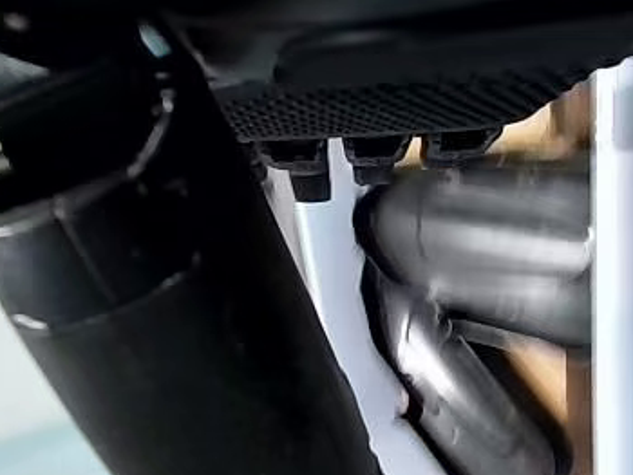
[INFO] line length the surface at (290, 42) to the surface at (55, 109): 2.6cm
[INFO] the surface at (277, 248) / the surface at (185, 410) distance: 2.3cm
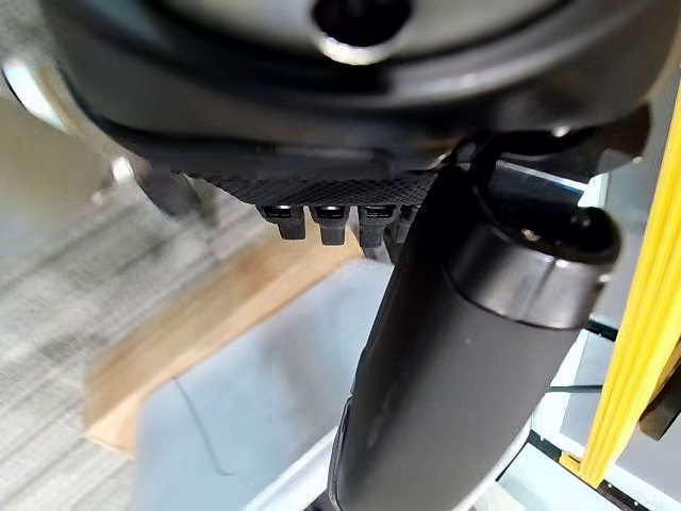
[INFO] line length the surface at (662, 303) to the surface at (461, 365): 46.5cm
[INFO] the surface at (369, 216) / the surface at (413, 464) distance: 9.8cm
